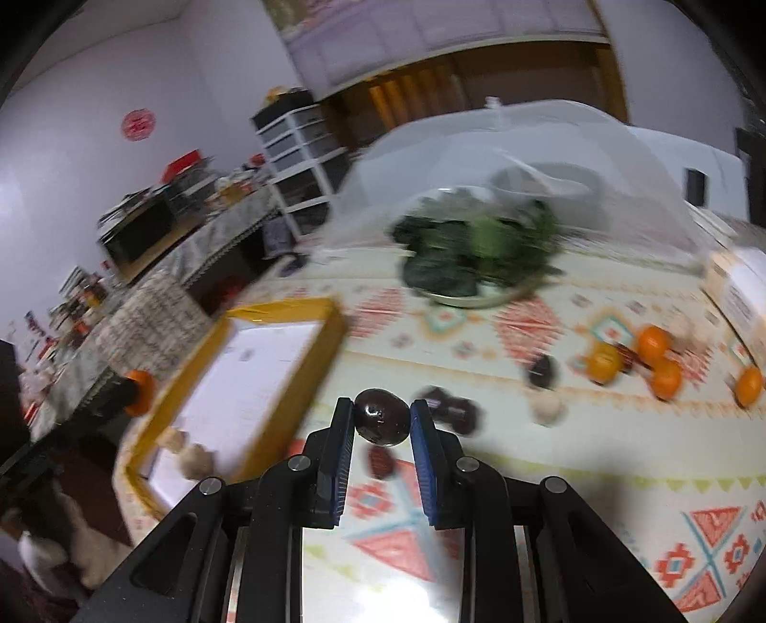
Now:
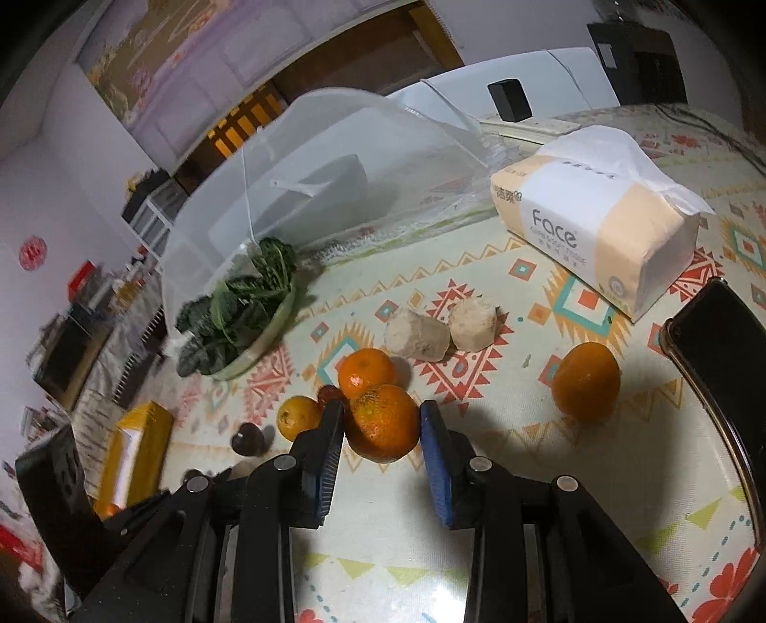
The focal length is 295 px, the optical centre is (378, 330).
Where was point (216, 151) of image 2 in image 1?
[368, 95]
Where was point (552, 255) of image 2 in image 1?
[730, 318]
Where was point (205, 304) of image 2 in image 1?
[456, 228]
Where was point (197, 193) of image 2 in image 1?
[422, 123]
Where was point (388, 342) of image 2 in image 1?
[670, 328]
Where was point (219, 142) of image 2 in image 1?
[375, 88]
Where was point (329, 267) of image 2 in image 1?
[568, 252]
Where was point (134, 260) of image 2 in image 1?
[246, 166]
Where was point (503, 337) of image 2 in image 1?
[707, 352]
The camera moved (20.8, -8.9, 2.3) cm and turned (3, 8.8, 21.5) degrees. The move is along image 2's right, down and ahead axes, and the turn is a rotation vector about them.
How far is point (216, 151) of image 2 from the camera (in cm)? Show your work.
Same point in image 1: (368, 95)
Lens distortion: too large to triangulate
Depth ≈ 123.7 cm
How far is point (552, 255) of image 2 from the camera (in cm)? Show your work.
Same point in image 1: (730, 318)
Lens distortion: too large to triangulate
Depth ≈ 17.3 cm
